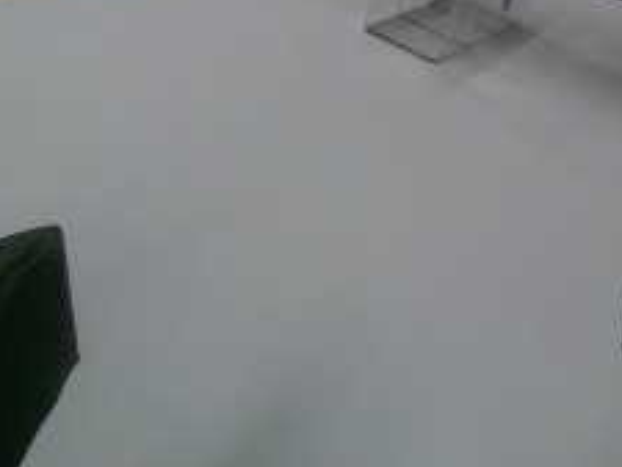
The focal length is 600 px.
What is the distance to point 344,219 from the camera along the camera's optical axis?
0.244 m

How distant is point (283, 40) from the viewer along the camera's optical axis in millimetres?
361

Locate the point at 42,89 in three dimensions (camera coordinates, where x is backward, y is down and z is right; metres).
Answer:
(-0.277, -0.068, -0.127)

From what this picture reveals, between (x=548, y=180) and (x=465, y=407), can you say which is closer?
(x=465, y=407)

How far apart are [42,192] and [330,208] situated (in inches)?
4.44

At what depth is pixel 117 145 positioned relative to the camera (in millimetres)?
256

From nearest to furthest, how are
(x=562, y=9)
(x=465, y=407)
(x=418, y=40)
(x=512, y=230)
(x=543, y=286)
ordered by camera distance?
(x=465, y=407) < (x=543, y=286) < (x=512, y=230) < (x=418, y=40) < (x=562, y=9)

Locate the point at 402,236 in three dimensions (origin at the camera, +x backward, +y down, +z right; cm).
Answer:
(-24.2, 0.1, 3.6)

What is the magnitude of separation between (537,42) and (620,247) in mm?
218

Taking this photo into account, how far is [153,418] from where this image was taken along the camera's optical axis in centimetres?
16.6

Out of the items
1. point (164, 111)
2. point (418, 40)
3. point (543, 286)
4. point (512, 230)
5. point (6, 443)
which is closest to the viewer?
point (6, 443)

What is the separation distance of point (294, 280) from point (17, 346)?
0.480ft

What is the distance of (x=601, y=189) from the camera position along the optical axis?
0.968 feet

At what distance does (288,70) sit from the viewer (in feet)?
1.090

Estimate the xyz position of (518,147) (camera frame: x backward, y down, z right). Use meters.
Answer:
(-0.310, -0.044, 0.106)

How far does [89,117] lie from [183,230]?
86mm

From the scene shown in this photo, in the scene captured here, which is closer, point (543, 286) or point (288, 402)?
point (288, 402)

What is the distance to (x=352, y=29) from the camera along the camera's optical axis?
0.390 meters

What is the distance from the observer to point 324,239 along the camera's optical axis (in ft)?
0.766

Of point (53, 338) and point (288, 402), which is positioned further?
point (288, 402)

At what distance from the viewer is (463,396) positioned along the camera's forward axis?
191 millimetres

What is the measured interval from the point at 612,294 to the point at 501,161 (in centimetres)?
8.8

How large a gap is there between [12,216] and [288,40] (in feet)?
0.688
